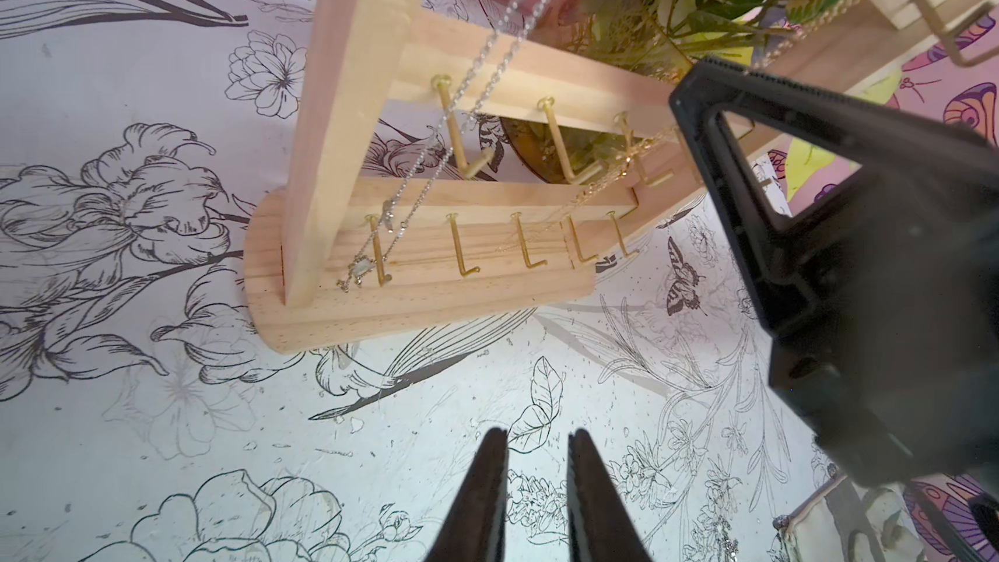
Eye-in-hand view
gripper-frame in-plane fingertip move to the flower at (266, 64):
left by 18.6 cm / up by 6.1 cm
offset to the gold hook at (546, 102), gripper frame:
right by 0.1 cm / up by 6.3 cm / forward by 7.9 cm
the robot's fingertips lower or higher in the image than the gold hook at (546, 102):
lower
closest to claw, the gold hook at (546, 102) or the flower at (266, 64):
the gold hook
